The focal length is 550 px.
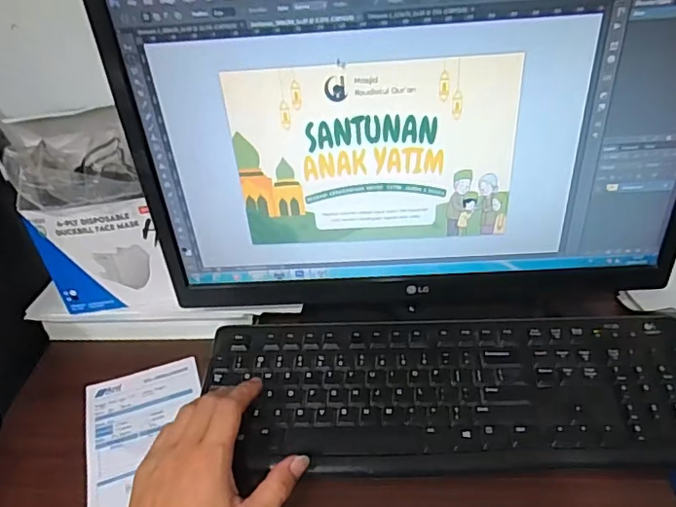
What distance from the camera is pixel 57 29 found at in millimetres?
512

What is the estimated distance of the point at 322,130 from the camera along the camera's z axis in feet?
1.380

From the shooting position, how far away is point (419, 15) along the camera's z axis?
37.5cm

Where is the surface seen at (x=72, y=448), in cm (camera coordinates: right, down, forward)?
(-24.3, 18.0, 49.7)

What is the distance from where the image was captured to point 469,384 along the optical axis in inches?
18.50

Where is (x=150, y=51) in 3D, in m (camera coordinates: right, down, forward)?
(-0.128, -0.138, 0.395)

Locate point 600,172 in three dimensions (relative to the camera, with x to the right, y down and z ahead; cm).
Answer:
(20.3, -6.1, 42.7)

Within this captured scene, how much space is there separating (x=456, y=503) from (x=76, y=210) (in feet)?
1.319

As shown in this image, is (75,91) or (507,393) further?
(75,91)

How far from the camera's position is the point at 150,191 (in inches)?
17.76

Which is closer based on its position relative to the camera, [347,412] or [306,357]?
[347,412]

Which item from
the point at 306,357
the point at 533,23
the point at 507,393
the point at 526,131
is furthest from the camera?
the point at 306,357

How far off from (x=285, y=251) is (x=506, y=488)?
26.1cm

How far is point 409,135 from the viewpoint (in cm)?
41.9

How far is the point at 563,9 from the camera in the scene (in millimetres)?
370

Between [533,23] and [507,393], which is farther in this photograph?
[507,393]

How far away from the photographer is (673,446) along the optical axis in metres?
0.414

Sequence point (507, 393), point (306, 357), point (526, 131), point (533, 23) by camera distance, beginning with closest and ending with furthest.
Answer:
point (533, 23)
point (526, 131)
point (507, 393)
point (306, 357)

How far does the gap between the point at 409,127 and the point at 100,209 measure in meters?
0.279

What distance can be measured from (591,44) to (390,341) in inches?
11.32

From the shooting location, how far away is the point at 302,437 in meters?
0.450

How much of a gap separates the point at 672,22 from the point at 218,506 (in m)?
0.444

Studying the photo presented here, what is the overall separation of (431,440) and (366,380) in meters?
0.080
